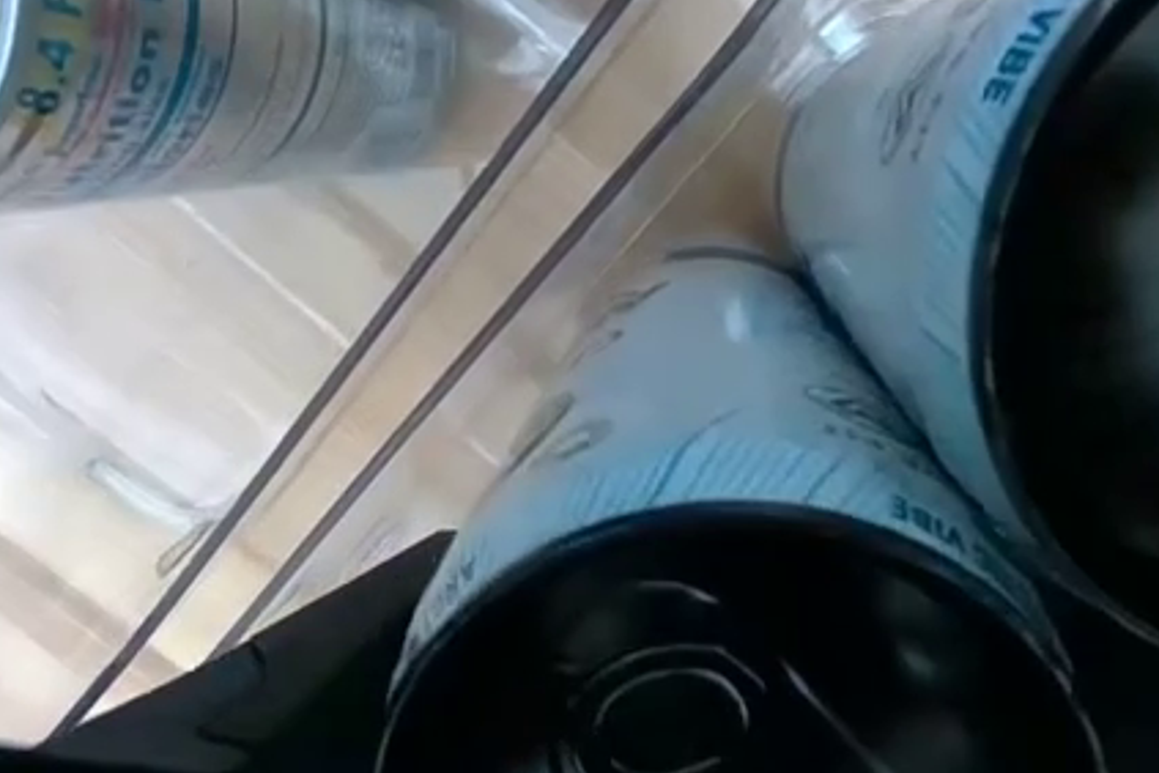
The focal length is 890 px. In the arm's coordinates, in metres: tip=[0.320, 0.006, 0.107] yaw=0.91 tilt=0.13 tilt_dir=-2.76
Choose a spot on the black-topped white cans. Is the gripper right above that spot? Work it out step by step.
Black-topped white cans: pixel (798, 587)
Going straight down, the gripper lands at: (725, 550)
Offset right in the image ≈ 0.007 m
Offset up in the image ≈ 0.013 m, ignoring height (the point only appears below the landing spot because of the viewpoint)
Image right, in the arm's axes = (cos(yaw), sin(yaw)) = (cos(0.91), sin(0.91)) = (0.614, 0.790)
Image up, in the arm's axes = (-sin(yaw), cos(yaw)) = (-0.790, 0.614)
Move = offset right × image right + offset up × image up = 0.007 × (0.614, 0.790) + 0.013 × (-0.790, 0.614) = (-0.006, 0.014) m
New position = tip + move = (0.320, 0.006) + (-0.006, 0.014) = (0.314, 0.020) m
Distance to move = √((-0.006)² + 0.014²) = 0.015 m
Lined up (within 0.02 m)? 0.015 < 0.02, so yes
